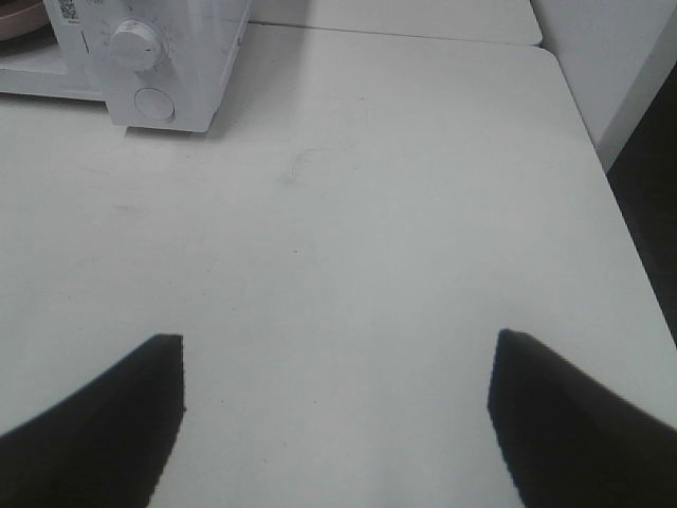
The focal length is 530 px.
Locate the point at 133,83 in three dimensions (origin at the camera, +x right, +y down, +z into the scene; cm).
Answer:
(-18.2, -13.5, 47.6)

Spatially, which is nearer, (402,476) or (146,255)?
(402,476)

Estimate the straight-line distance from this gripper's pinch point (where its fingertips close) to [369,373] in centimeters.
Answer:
26.9

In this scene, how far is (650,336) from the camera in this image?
0.418m

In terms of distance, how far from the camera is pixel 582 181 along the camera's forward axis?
536mm

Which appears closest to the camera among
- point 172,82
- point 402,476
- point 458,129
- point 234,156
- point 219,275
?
point 402,476

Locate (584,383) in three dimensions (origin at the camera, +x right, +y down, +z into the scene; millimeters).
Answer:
(43, 26, 93)

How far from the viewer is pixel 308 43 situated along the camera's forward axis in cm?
67.2

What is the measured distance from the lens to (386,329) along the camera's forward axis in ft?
1.325

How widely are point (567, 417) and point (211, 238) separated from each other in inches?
15.46

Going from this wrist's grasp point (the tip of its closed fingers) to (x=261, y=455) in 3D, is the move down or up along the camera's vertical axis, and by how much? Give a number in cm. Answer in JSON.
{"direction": "down", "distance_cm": 11.0}

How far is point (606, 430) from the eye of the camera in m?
0.078

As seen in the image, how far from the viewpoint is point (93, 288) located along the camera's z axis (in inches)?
16.21

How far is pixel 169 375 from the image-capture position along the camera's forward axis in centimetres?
10.7

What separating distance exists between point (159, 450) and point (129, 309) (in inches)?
12.70

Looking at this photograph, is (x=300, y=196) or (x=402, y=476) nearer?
(x=402, y=476)

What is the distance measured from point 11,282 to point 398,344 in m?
0.300

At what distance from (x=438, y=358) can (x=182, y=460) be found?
188 mm

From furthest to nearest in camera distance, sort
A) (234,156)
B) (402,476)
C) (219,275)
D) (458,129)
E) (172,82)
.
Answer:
1. (458,129)
2. (234,156)
3. (172,82)
4. (219,275)
5. (402,476)

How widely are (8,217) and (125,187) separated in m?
0.095

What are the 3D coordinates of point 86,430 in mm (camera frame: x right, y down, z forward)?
(-37, 29, 78)

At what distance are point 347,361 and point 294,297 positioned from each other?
0.068m

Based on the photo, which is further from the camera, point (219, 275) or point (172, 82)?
point (172, 82)

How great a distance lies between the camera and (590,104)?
0.602 m

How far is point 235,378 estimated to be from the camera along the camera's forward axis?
37.1 centimetres

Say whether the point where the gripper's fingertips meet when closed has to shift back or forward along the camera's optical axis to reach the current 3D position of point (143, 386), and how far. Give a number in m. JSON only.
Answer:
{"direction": "back", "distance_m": 0.025}

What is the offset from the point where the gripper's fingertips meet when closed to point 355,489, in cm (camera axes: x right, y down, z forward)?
(1.1, 12.6, 20.7)
